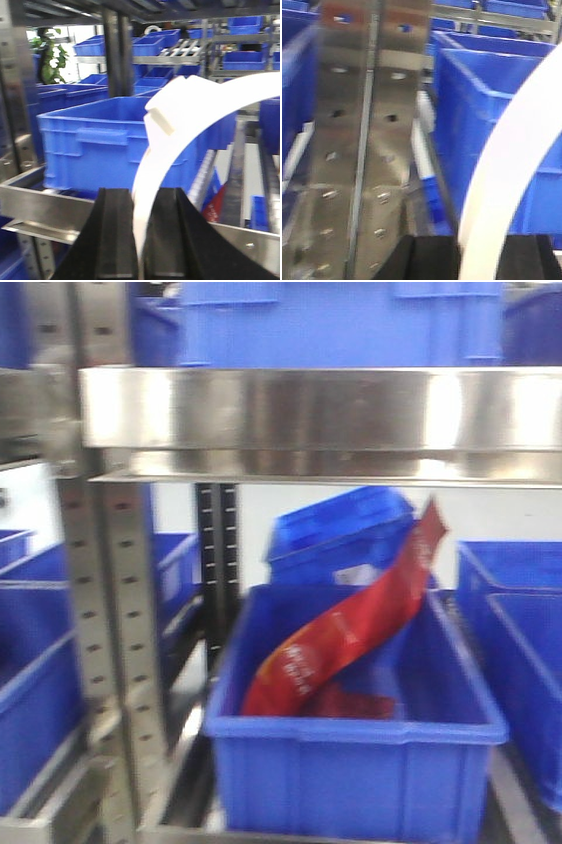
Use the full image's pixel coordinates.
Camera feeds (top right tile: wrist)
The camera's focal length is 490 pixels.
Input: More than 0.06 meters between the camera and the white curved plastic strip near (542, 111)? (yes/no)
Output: Yes.
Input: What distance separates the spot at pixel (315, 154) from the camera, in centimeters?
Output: 51.7 centimeters.
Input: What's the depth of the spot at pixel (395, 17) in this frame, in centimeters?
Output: 47.6 centimeters.
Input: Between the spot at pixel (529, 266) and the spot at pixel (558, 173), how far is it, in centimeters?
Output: 42.4 centimeters.
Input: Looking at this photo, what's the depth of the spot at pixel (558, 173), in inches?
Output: 19.8 inches.
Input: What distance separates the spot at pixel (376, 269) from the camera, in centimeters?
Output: 57.6 centimeters.
